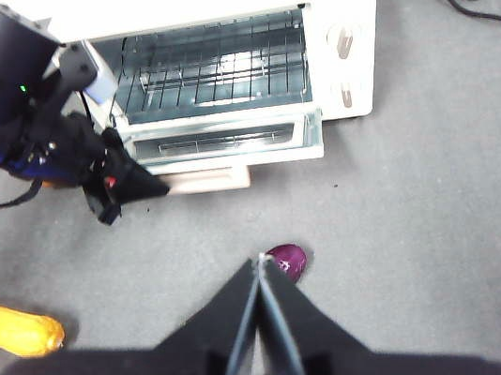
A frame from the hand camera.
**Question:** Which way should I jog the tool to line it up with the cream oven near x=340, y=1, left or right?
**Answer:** Right.

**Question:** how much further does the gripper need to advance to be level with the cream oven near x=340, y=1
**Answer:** 341 mm.

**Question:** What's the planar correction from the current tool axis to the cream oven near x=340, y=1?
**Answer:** 77 mm to the right, 91 mm up.

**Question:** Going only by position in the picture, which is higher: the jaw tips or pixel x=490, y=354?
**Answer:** The jaw tips.

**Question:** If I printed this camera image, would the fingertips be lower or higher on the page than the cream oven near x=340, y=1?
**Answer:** Lower.

